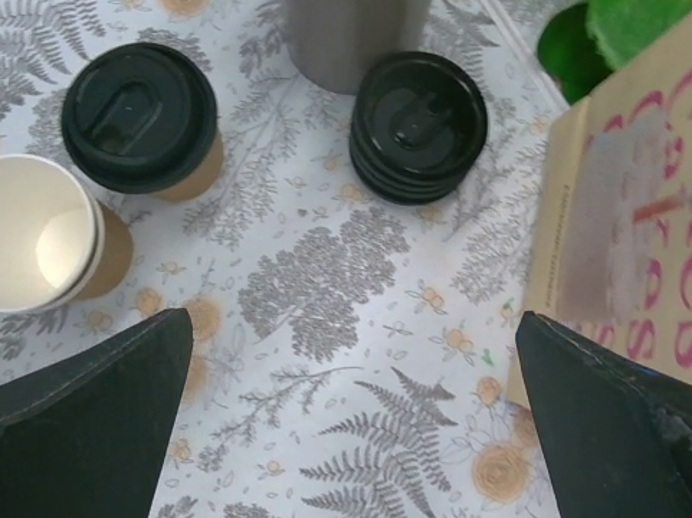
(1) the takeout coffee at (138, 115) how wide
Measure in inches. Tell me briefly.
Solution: The takeout coffee at (138, 115) measures 3.3 inches across.
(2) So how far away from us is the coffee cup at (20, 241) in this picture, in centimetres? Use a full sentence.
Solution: Measured from the camera, the coffee cup at (20, 241) is 36.1 centimetres away.
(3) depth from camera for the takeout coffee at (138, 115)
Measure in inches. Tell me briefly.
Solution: The depth of the takeout coffee at (138, 115) is 12.3 inches.
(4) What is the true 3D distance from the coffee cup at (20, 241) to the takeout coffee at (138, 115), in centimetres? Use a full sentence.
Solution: The vector from the coffee cup at (20, 241) to the takeout coffee at (138, 115) has a length of 12.7 centimetres.
